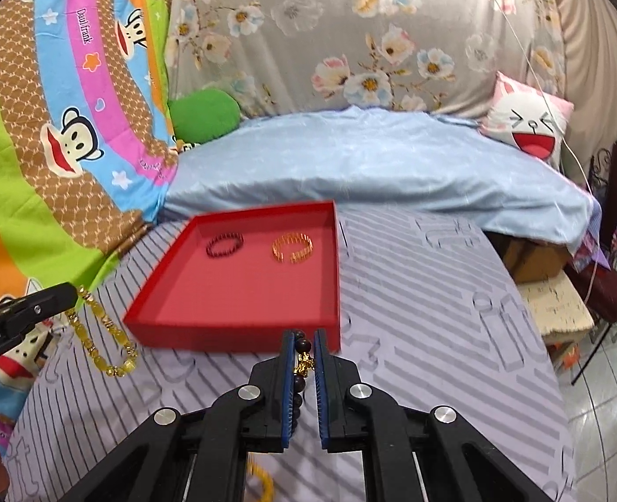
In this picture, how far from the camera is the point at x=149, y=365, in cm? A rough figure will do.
The point at x=149, y=365 sits about 25 centimetres away.

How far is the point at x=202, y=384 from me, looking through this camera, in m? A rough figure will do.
0.23 metres from the camera.

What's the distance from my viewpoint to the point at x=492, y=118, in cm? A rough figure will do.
About 84 centimetres from the camera.

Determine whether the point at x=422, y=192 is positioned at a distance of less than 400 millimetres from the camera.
nope

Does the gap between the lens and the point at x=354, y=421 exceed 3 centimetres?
yep

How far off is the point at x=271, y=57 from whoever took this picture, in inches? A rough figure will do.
Its depth is about 39 inches.

